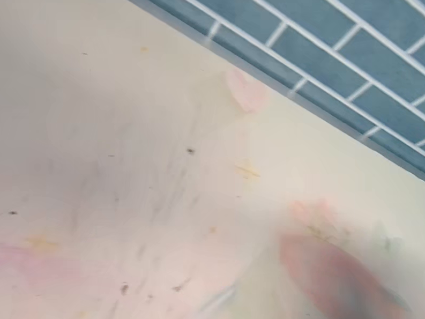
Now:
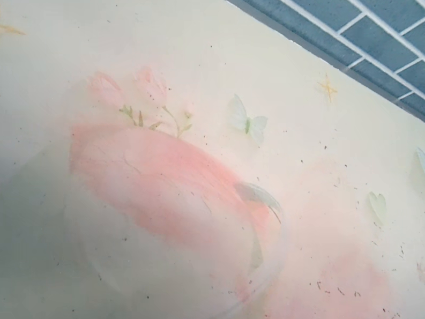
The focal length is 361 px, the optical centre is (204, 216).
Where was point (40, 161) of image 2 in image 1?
[264, 255]
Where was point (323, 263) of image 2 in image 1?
out of view
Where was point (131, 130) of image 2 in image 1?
[312, 240]
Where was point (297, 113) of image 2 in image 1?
[424, 237]
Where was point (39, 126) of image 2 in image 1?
[264, 233]
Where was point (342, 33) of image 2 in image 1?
out of view
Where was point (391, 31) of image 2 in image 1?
out of view
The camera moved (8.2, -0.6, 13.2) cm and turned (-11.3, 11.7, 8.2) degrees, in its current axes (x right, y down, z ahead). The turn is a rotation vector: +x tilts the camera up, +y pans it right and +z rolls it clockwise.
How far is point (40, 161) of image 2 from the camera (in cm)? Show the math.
In image 1: (264, 255)
Lens distortion: small
Without the rotation = (264, 255) rotated by (11.3, -11.7, -8.2) degrees = (190, 180)
Parallax in x = 190 - 40 = 150 px
Pixels from centre = 190 - 204 = -14 px
Depth = (focal length × move right - pixels from centre × move ahead) / parallax = (361 × 8.2 - (-14) × 13.2) / 150 = (2960.2 - (-184.8)) / 150 = 3145 / 150 = 21.0 cm
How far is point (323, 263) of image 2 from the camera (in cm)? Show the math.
In image 1: out of view, so can't triangulate
Depth by eye ≈ 33.7 cm
